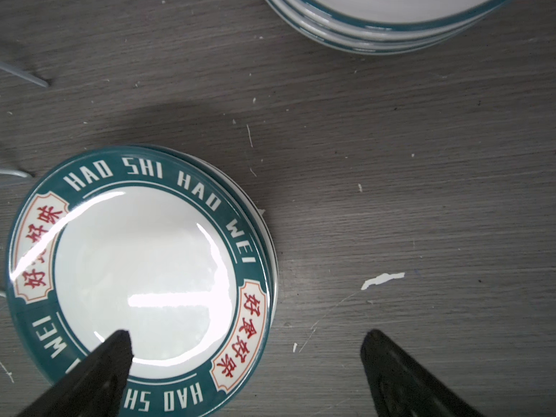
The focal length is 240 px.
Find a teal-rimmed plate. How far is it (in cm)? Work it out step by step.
Location: (140, 250)
Opposite edges: (6, 278), (275, 283)
Size in pixels = √((275 − 6)² + (283 − 278)²) = 269 px
Physical size ≈ 17.5 cm
Distance from the camera = focal length × physical size ÷ size in pixels = 240 × 17.5 ÷ 269 = 15.6 cm
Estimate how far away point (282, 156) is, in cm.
18.4
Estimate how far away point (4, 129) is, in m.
0.204
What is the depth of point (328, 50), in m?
0.171
